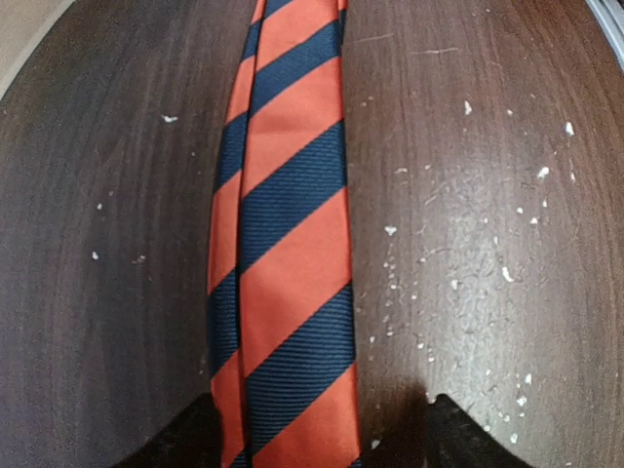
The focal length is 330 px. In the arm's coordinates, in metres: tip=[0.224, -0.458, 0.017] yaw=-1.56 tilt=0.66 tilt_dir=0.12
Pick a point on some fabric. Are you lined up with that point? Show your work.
Fabric: at (280, 301)
Spot straight below the gripper: (323, 413)
Offset right in the image ≈ -0.013 m
Offset up in the image ≈ 0.036 m
Image right, in the arm's axes = (cos(yaw), sin(yaw)) = (cos(-1.56), sin(-1.56)) = (0.011, -1.000)
Image up, in the arm's axes = (-sin(yaw), cos(yaw)) = (1.000, 0.011)
Move = offset right * image right + offset up * image up = -0.013 * (0.011, -1.000) + 0.036 * (1.000, 0.011) = (0.036, 0.013) m
Goal = tip + move = (0.224, -0.458) + (0.036, 0.013) = (0.260, -0.445) m
Length of the move = sqrt(0.036^2 + 0.013^2) = 0.038 m
Lined up (within 0.02 m)? 0.038 >= 0.02, so no
